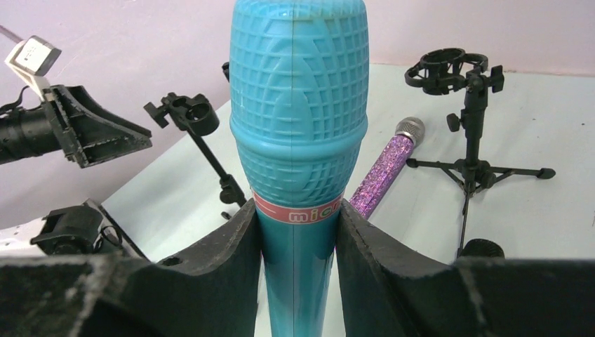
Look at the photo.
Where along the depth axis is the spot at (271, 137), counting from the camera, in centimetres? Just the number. 8.5
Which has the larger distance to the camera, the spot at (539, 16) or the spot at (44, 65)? spot at (539, 16)
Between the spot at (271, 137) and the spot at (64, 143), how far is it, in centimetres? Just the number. 38.8
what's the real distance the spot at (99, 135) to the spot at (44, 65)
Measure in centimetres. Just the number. 10.3
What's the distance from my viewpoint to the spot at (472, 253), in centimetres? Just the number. 34.5
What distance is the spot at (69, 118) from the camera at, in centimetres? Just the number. 35.7
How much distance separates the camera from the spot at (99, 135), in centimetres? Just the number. 37.9
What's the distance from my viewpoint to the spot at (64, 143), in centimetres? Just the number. 35.8
